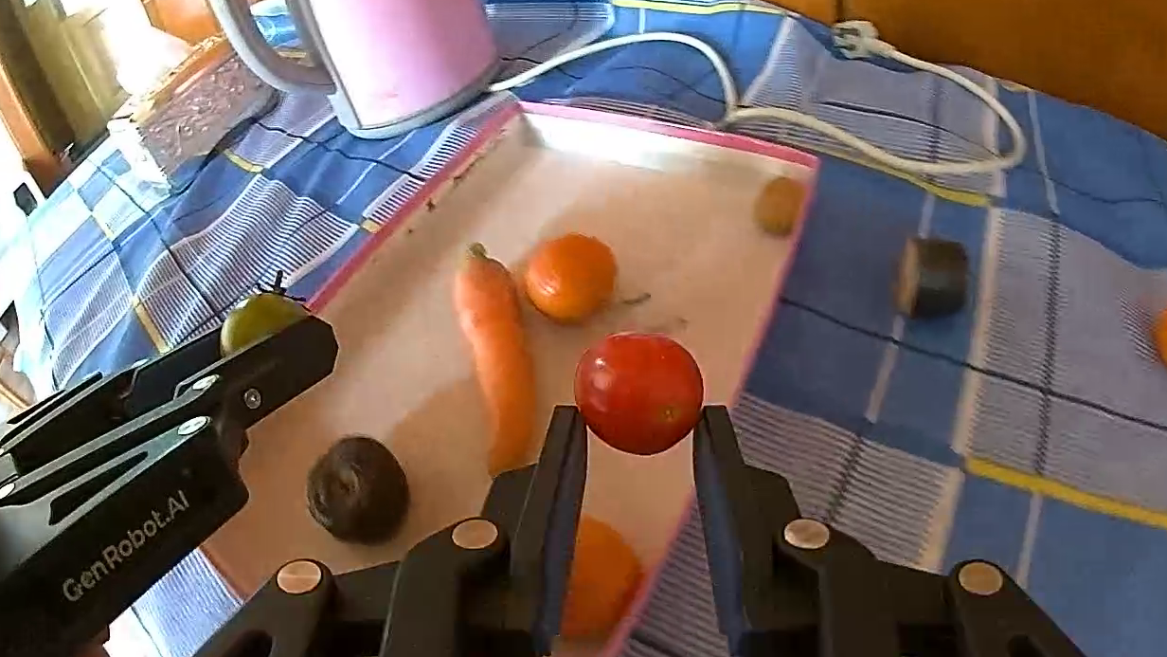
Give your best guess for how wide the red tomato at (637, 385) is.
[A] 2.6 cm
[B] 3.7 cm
A
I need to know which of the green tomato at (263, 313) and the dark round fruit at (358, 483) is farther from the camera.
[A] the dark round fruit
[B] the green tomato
A
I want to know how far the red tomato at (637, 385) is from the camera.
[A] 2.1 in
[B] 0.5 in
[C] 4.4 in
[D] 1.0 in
C
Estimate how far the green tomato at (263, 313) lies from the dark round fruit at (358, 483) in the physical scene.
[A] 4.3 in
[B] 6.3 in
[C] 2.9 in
C
